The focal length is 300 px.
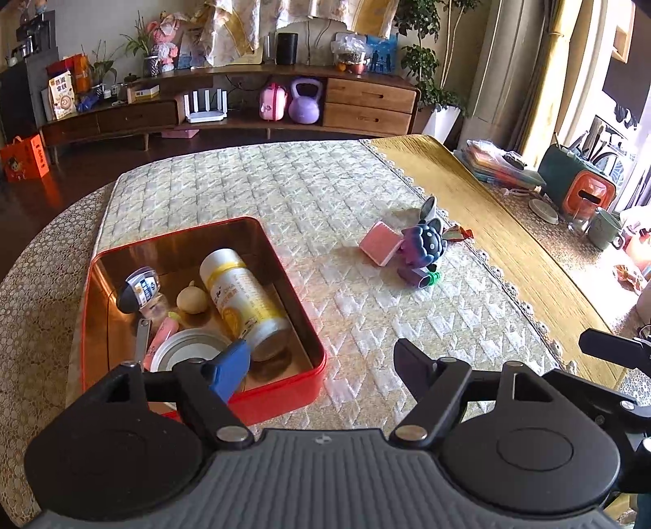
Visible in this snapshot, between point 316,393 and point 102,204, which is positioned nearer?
point 316,393

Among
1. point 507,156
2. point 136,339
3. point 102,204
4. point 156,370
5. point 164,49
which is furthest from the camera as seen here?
point 164,49

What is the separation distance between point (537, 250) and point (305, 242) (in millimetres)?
399

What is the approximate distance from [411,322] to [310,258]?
0.137m

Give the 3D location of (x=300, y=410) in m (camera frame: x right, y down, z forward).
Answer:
(-0.018, 0.113, 0.231)

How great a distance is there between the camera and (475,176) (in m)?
0.591

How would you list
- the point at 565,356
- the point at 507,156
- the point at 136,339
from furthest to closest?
the point at 507,156 > the point at 565,356 > the point at 136,339

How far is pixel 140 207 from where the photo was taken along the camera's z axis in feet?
1.287

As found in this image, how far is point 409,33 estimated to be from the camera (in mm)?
1325

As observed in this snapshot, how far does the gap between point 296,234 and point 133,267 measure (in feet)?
0.664

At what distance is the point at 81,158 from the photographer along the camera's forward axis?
1.491 m

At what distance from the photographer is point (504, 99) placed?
130.7 centimetres

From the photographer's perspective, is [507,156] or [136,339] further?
[507,156]

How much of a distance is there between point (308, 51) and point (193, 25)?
0.745 meters

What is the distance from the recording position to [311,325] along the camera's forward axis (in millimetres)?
218

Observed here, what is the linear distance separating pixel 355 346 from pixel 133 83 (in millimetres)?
1892

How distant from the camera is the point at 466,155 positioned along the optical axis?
0.626 metres

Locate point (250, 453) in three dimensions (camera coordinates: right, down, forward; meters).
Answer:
(-0.014, 0.036, 0.051)

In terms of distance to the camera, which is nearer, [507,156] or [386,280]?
[386,280]

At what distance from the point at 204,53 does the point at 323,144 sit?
1.454m

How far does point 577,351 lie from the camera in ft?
0.941

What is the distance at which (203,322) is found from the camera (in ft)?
0.902

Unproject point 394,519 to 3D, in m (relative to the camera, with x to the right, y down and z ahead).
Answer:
(0.011, 0.039, 0.035)
